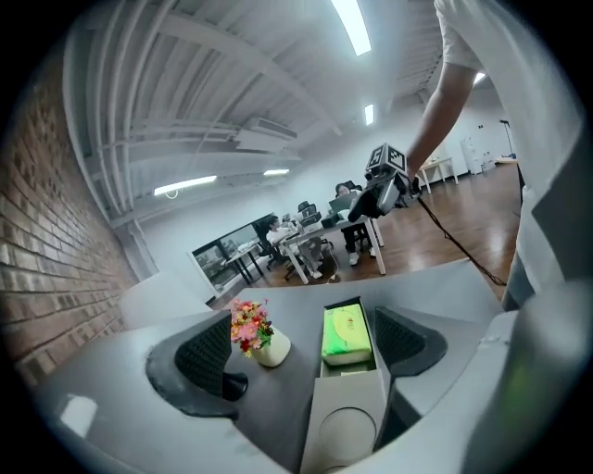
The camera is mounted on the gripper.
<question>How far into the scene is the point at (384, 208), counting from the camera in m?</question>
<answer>0.24 meters</answer>
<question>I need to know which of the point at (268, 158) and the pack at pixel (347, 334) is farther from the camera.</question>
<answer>the point at (268, 158)</answer>
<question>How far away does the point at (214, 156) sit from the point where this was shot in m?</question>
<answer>2.24 meters</answer>
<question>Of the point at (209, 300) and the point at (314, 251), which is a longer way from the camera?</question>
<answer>the point at (209, 300)</answer>
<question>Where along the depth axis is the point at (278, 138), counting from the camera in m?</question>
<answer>2.40 meters</answer>
